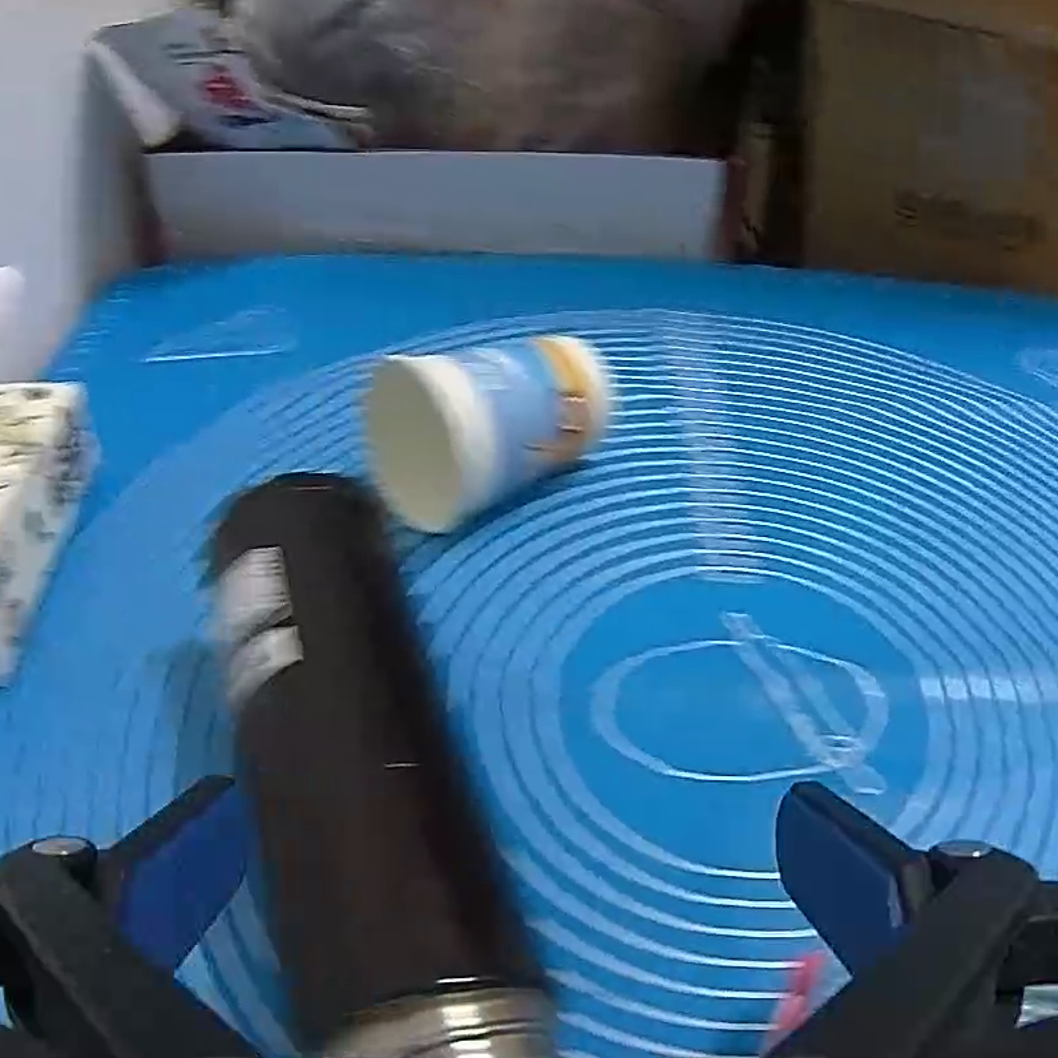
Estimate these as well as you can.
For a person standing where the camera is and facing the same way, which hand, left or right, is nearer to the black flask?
Left
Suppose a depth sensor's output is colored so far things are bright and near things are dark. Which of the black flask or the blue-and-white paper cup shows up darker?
The black flask
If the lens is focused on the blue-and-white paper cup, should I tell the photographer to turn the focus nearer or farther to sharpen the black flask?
Nearer
